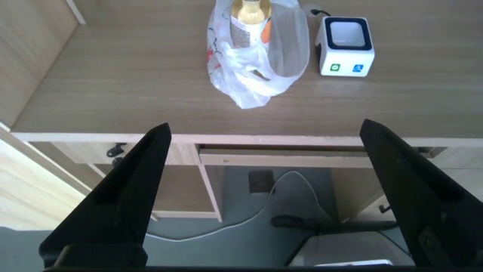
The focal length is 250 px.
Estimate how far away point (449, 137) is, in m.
0.437
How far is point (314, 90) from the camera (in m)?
0.500
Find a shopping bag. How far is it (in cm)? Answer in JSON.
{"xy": [256, 49], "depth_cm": 37.5}
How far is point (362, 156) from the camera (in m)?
0.530
